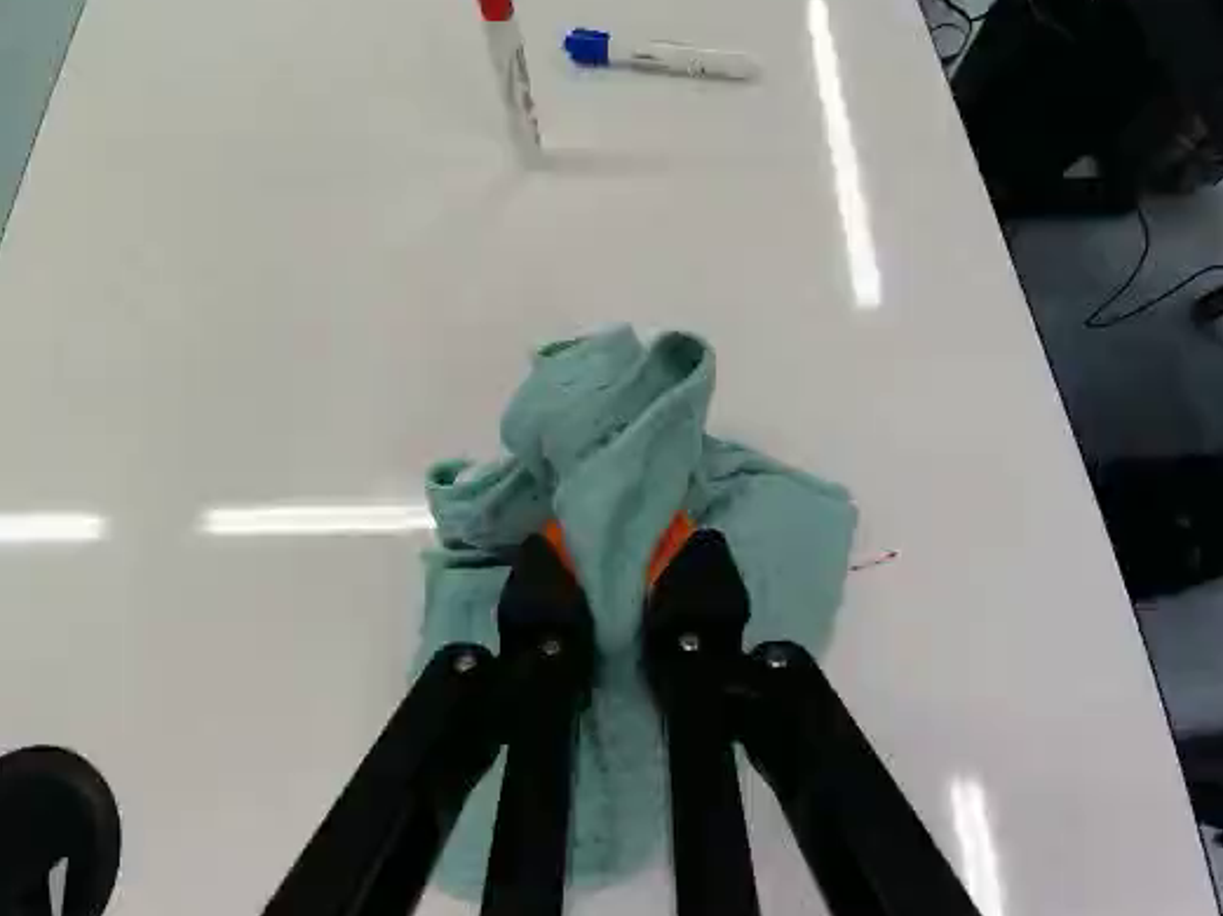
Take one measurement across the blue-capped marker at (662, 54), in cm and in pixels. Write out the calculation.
Actual size ≈ 12.6 cm
Edge pixels: (563, 44), (757, 65)
Apparent size = √((757 − 563)² + (65 − 44)²) = 195 px
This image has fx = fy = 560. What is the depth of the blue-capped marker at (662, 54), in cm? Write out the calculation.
Depth = focal length × actual size / apparent size = 560 × 12.6 / 195 = 36.2 cm
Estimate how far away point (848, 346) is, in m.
0.303
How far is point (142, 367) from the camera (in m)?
0.303
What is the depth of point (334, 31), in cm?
38.1
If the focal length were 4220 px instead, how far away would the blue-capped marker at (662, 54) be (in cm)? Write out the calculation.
Depth = focal length × actual size / apparent size = 4220 × 12.6 / 195 = 272.7 cm
